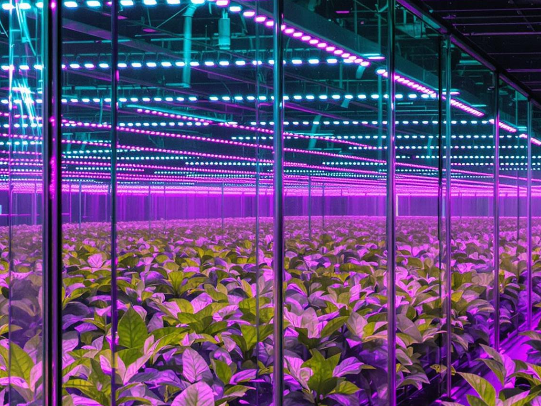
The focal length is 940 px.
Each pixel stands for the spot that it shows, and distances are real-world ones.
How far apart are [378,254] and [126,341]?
19.8 feet

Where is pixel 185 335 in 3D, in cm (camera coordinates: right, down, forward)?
(-42, 66, 466)

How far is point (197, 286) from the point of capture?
6719 mm

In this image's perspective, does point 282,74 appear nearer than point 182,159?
Yes

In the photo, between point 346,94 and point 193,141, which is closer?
point 193,141

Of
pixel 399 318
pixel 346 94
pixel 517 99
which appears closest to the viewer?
pixel 399 318

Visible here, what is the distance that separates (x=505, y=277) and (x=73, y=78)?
8479 millimetres

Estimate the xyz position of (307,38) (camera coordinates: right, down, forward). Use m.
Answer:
(0.31, -1.36, 7.84)

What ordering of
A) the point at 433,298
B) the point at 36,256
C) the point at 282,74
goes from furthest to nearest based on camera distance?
the point at 433,298 > the point at 282,74 > the point at 36,256

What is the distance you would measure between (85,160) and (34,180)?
603 mm

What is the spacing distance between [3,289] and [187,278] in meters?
1.40

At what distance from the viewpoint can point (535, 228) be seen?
1387 cm

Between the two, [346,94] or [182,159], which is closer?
[182,159]

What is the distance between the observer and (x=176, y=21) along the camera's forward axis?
592 centimetres

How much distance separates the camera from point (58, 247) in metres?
2.25

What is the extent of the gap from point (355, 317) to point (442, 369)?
6.90 feet

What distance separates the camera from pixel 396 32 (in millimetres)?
7076

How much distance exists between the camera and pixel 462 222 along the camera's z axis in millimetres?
10336

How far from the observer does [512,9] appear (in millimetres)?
9273

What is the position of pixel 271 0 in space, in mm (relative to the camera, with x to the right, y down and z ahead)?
(5, -903, 4236)

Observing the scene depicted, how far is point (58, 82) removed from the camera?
2281 millimetres

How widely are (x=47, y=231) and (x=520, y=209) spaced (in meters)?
11.6

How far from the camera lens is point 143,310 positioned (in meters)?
5.27
